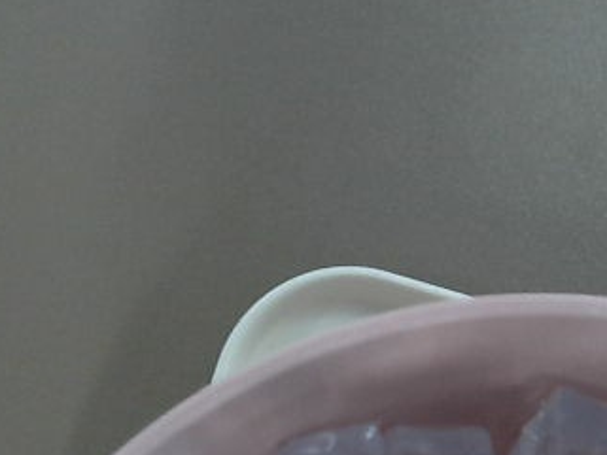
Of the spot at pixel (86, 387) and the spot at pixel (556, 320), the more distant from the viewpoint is the spot at pixel (86, 387).
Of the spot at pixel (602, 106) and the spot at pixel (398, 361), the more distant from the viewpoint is the spot at pixel (602, 106).
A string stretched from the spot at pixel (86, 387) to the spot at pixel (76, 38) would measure 104 millimeters.
